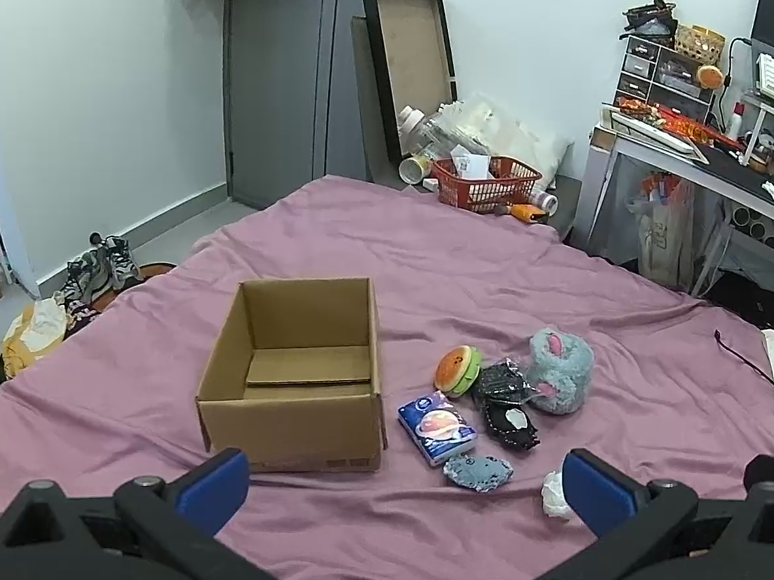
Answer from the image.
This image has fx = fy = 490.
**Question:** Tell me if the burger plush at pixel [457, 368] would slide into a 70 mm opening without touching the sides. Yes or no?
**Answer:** Yes.

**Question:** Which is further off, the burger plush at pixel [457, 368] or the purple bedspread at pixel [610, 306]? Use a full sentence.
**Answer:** When the burger plush at pixel [457, 368] and the purple bedspread are compared by camera distance, the farther is the purple bedspread.

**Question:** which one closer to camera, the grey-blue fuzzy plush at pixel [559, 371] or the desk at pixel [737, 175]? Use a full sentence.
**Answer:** Of the grey-blue fuzzy plush at pixel [559, 371] and the desk, the shallower in depth is the grey-blue fuzzy plush.

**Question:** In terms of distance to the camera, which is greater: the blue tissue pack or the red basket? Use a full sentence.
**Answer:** Of the blue tissue pack and the red basket, the camera is farther from the red basket.

